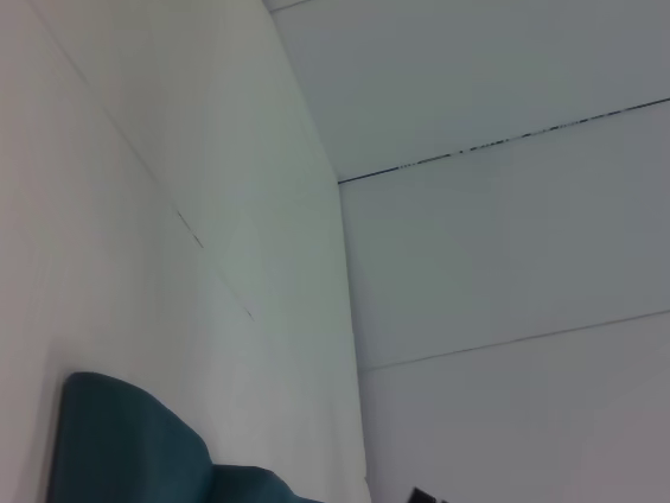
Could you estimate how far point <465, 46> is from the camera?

113.4 cm.

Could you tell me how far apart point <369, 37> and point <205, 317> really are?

69.4 cm.

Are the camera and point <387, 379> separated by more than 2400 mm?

No.

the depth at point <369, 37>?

111.5 cm.

